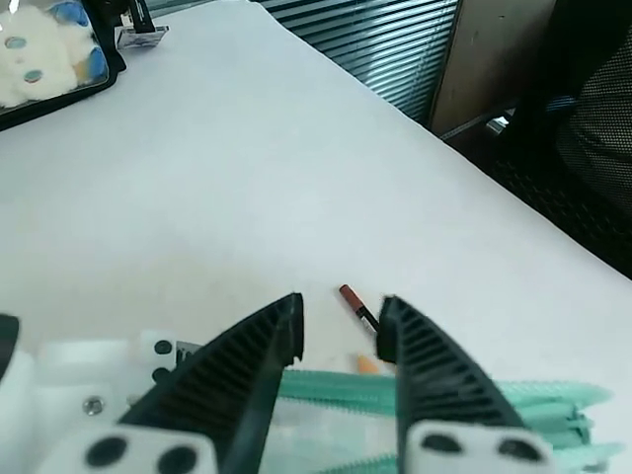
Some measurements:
From the camera's viewpoint, the closer of the brown-and-black pencil at pixel column 357, row 307 and the spot at pixel column 359, row 56 is the brown-and-black pencil at pixel column 357, row 307.
From the camera's viewpoint, the closer of the spot at pixel column 76, row 205 and the spot at pixel column 180, row 74 is the spot at pixel column 76, row 205.
From the camera's viewpoint, the closer of the spot at pixel column 137, row 27 and the spot at pixel column 435, row 425 is the spot at pixel column 435, row 425.
From the camera's viewpoint, the closer of the spot at pixel column 174, row 50 and the spot at pixel column 552, row 243 is the spot at pixel column 552, row 243.
